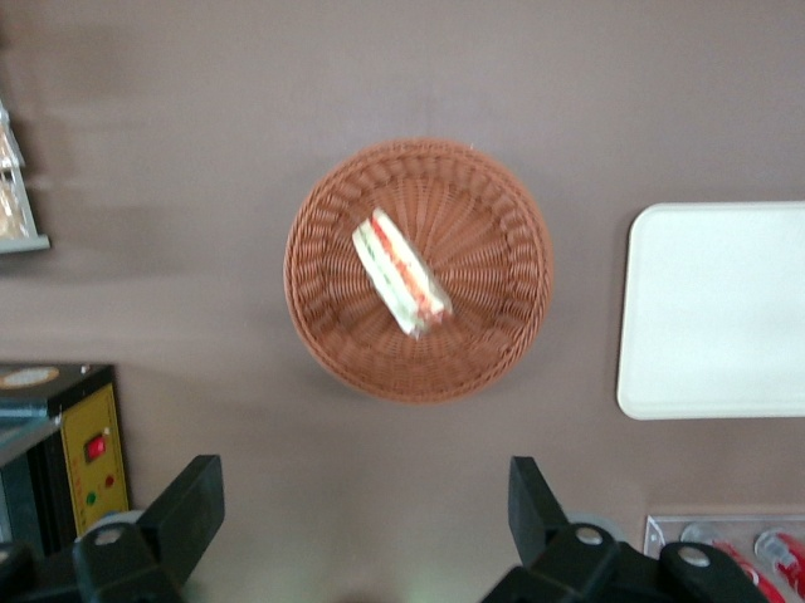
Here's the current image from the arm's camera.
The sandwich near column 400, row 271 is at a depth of forty-nine centimetres.
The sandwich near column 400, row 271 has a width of six centimetres.
